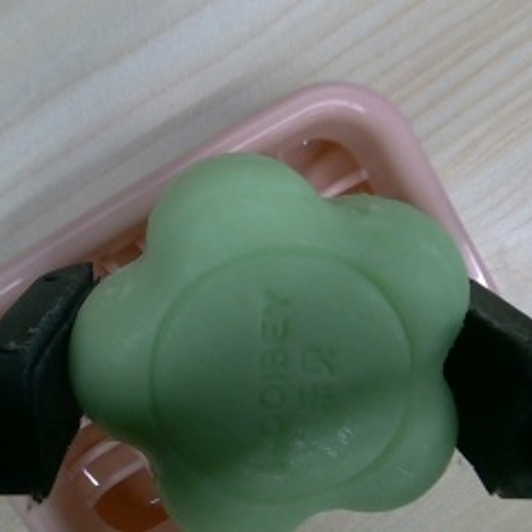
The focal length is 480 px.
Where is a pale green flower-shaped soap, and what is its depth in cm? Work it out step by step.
Pixel: (262, 340)
Edges: (72, 343), (451, 343)
Size in pixels = 451 − 72 = 379 px
Actual size ≈ 5.9 cm
Distance = focal length × actual size ÷ size in pixels = 480 × 5.9 ÷ 379 = 7.5 cm
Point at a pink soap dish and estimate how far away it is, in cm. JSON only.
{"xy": [333, 129], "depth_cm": 11.4}
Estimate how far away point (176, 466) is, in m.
0.074
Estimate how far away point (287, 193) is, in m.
0.069
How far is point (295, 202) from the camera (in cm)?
6.9
